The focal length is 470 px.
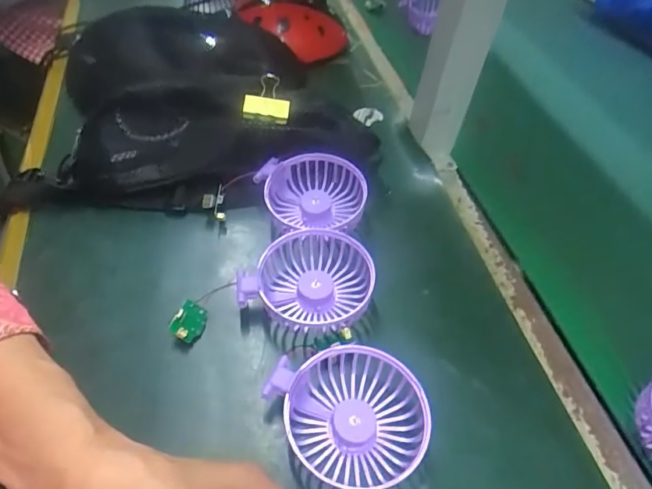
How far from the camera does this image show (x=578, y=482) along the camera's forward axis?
303 millimetres

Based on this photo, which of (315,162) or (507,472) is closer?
(507,472)

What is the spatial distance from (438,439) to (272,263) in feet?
0.582

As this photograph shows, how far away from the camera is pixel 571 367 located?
1.193 feet

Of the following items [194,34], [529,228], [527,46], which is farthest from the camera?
[527,46]

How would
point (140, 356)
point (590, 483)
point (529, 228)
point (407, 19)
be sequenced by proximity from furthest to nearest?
point (407, 19)
point (529, 228)
point (140, 356)
point (590, 483)

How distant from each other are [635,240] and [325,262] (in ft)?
1.138

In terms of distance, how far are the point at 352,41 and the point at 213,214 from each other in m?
0.364

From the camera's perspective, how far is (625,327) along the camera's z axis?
566mm

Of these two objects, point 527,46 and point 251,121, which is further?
point 527,46

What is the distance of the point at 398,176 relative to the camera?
19.39 inches

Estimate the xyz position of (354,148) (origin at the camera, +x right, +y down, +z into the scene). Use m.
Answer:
(0.027, -0.092, 0.448)

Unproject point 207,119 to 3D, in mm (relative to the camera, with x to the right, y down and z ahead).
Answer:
(-114, -120, 445)

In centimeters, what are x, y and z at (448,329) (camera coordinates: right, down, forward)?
(9.3, 6.5, 36.5)

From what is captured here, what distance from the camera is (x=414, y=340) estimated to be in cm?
36.5

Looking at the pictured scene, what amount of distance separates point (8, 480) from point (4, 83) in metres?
0.803

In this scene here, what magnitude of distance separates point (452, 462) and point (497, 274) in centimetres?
16.5

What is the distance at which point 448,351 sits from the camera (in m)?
0.356

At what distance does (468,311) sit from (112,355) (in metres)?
0.275

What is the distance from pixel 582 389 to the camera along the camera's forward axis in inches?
13.88

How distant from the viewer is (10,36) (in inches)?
30.78

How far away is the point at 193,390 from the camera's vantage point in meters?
0.336
